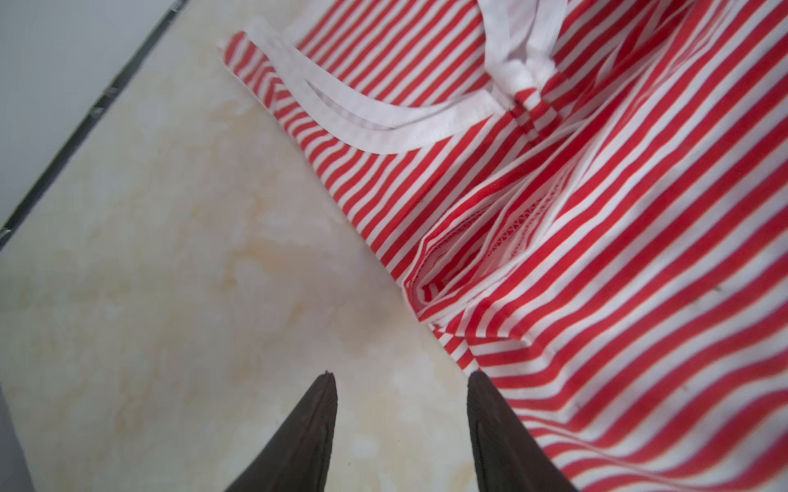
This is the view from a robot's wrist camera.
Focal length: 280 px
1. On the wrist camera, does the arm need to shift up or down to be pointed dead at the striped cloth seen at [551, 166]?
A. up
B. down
A
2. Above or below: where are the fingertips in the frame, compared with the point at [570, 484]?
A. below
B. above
B
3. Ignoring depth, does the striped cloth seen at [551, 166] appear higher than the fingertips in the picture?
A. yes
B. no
A
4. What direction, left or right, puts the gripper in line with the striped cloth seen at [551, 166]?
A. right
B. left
A
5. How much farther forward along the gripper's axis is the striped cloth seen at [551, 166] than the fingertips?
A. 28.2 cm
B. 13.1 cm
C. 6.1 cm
C
